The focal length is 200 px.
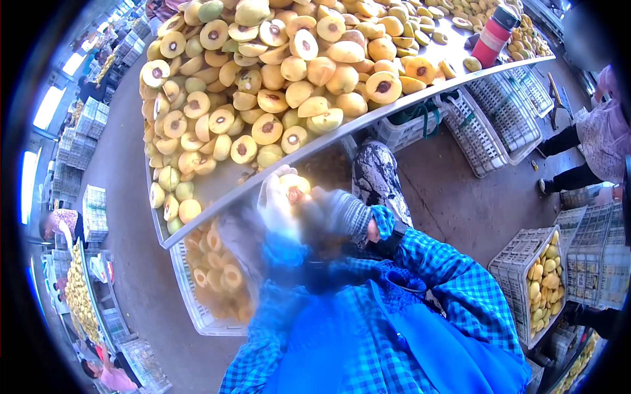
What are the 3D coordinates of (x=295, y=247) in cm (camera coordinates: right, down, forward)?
(-6.2, 7.8, 32.6)

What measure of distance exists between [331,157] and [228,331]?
0.840 meters

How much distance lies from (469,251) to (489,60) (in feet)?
2.729

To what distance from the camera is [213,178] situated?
1.590 feet

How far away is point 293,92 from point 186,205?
0.404 meters

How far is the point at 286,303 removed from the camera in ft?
0.947

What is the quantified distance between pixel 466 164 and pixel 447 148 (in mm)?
130

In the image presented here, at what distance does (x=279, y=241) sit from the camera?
0.308 metres

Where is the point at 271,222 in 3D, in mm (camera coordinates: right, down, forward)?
(-98, 35, 310)

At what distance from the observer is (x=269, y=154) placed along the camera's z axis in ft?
1.412

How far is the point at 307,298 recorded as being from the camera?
0.296 m

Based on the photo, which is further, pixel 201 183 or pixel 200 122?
pixel 201 183

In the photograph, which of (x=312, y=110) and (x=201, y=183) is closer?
(x=312, y=110)

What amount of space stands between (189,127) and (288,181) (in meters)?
0.358

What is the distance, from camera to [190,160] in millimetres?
429

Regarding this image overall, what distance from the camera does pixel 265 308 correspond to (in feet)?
0.963

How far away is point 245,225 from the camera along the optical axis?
1.391ft

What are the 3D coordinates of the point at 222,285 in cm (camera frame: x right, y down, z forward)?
(-40.0, 30.4, 60.4)

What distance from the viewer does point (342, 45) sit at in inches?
13.22

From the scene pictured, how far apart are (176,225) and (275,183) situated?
395 millimetres
